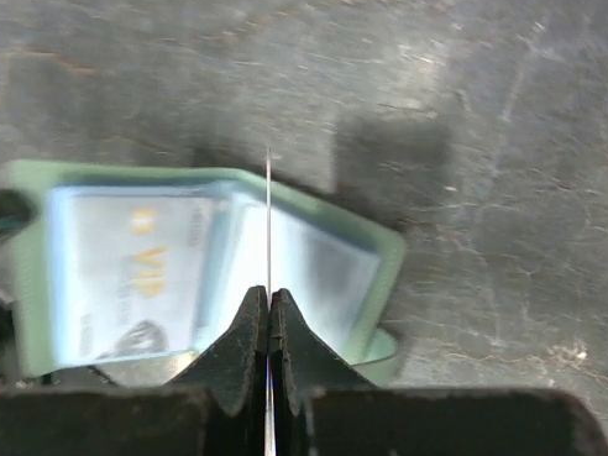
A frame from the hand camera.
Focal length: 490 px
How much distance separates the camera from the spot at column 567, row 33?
143 mm.
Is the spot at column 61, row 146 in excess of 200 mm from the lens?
Yes.
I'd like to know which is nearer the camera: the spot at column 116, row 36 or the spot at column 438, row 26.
The spot at column 438, row 26.
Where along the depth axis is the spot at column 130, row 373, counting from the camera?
287 mm.
